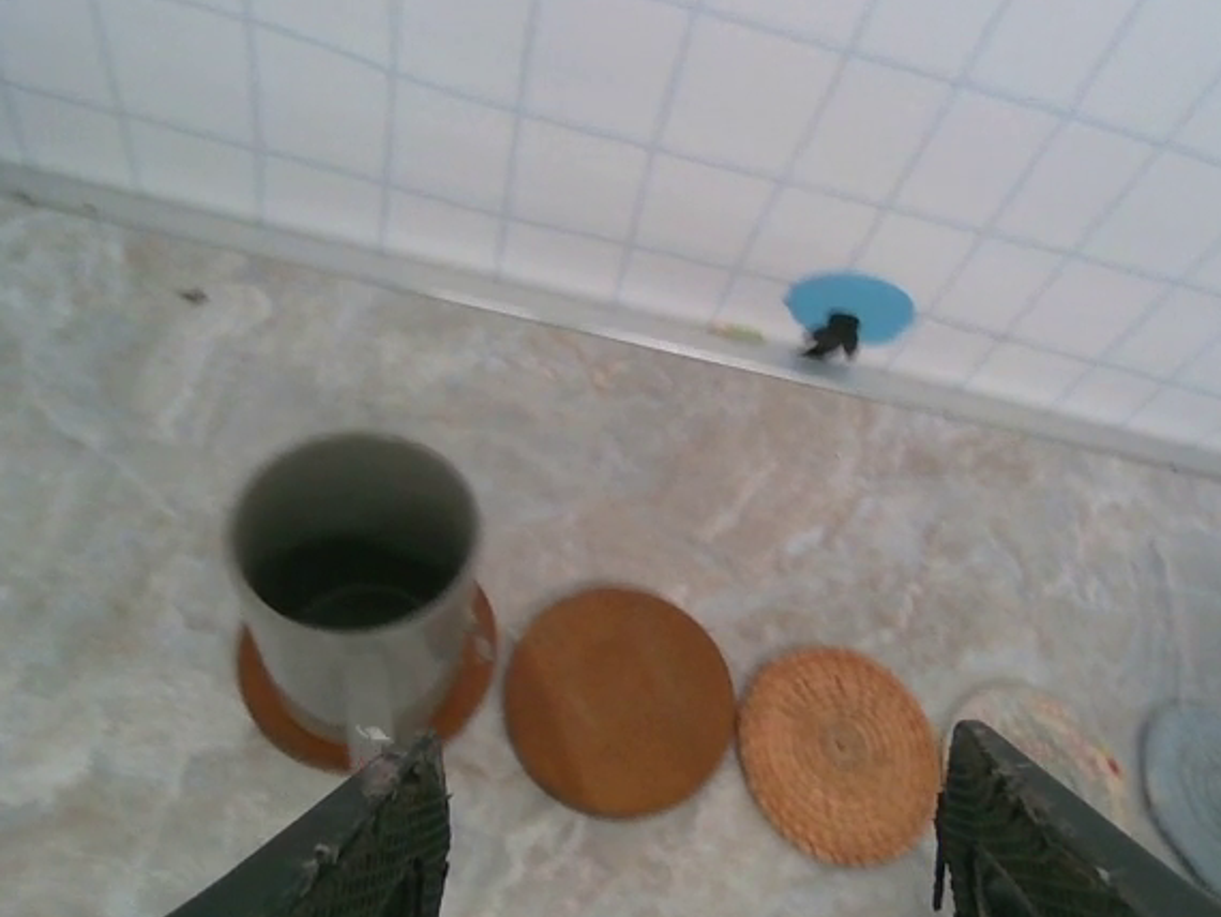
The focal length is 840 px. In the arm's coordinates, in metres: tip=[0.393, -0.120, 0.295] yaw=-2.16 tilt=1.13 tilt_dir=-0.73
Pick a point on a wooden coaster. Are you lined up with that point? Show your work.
Wooden coaster: at (615, 682)
Where the gripper would land, going straight down: below the image
Error right in the image ≈ 0.046 m
Error up in the image ≈ 0.126 m
Image right, in the arm's axes = (cos(yaw), sin(yaw)) = (cos(-2.16), sin(-2.16)) = (-0.556, -0.831)
Image up, in the arm's axes = (-sin(yaw), cos(yaw)) = (0.831, -0.556)
Move = error right × image right + error up × image up = 0.046 × (-0.556, -0.831) + 0.126 × (0.831, -0.556) = (0.079, -0.108) m
Target = tip + move = (0.393, -0.120) + (0.079, -0.108) = (0.472, -0.228) m
Length of the move = √(0.079² + (-0.108)²) = 0.134 m
Lined up (within 0.02 m)? 0.134 ≥ 0.02, so no
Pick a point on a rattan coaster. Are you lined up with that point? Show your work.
Rattan coaster: at (836, 735)
Where the gripper would land, going straight down: below the image
Error right in the image ≈ 0.159 m
Error up in the image ≈ 0.113 m
Image right, in the arm's axes = (cos(yaw), sin(yaw)) = (cos(-2.16), sin(-2.16)) = (-0.556, -0.831)
Image up, in the arm's axes = (-sin(yaw), cos(yaw)) = (0.831, -0.556)
Move = error right × image right + error up × image up = 0.159 × (-0.556, -0.831) + 0.113 × (0.831, -0.556) = (0.005, -0.195) m
Target = tip + move = (0.393, -0.120) + (0.005, -0.195) = (0.398, -0.315) m
Length of the move = √(0.005² + (-0.195)²) = 0.195 m
Lined up (within 0.02 m)? 0.195 ≥ 0.02, so no
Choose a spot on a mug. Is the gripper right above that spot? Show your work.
Mug: at (354, 530)
Where the gripper would land, going straight down: below the image
Error right in the image ≈ -0.075 m
Error up in the image ≈ 0.148 m
Image right, in the arm's axes = (cos(yaw), sin(yaw)) = (cos(-2.16), sin(-2.16)) = (-0.556, -0.831)
Image up, in the arm's axes = (-sin(yaw), cos(yaw)) = (0.831, -0.556)
Move = error right × image right + error up × image up = -0.075 × (-0.556, -0.831) + 0.148 × (0.831, -0.556) = (0.165, -0.020) m
Target = tip + move = (0.393, -0.120) + (0.165, -0.020) = (0.558, -0.140) m
Length of the move = √(0.165² + (-0.020)²) = 0.166 m
Lined up (within 0.02 m)? 0.166 ≥ 0.02, so no
